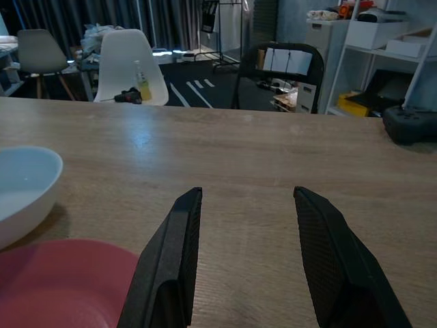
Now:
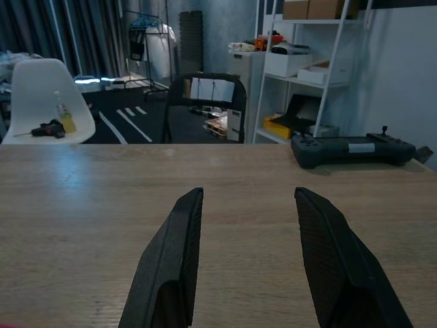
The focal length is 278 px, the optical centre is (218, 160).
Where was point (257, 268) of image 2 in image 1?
hidden
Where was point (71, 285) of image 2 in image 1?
hidden
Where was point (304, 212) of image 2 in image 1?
on the gripper
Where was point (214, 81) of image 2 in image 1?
[289, 52]
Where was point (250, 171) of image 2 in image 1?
[334, 142]
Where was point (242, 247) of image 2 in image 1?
hidden
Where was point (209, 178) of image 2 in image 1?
[289, 145]
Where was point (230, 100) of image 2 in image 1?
[305, 73]
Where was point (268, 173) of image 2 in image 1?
[354, 146]
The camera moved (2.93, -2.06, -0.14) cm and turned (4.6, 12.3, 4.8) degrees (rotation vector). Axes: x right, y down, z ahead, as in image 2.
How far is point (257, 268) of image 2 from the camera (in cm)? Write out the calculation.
Match in image 1: hidden, so can't triangulate
Depth ≈ 26.6 cm
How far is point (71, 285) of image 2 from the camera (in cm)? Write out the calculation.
Match in image 1: hidden, so can't triangulate
Depth ≈ 24.8 cm
